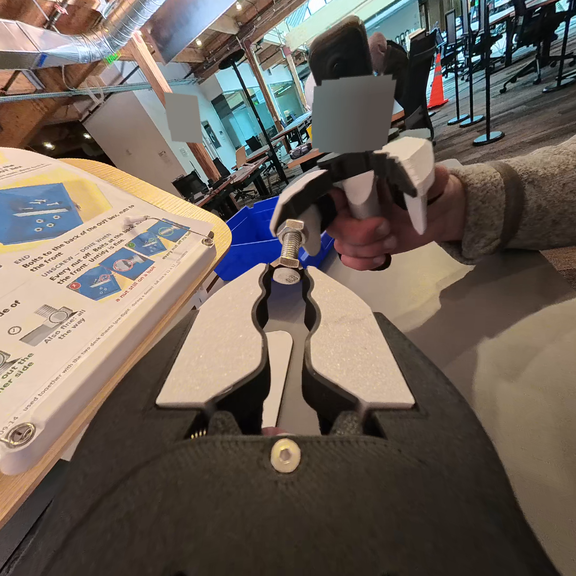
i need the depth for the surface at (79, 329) 0.6 ft.
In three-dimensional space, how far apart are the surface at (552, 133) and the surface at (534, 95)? 4.4 ft.
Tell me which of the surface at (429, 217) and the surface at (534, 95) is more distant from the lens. The surface at (534, 95).
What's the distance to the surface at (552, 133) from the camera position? 6.6 ft.
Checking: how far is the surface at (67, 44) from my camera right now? 9.4 ft.
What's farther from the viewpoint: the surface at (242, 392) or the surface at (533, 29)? The surface at (533, 29).
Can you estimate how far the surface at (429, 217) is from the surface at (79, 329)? 1.0 ft.
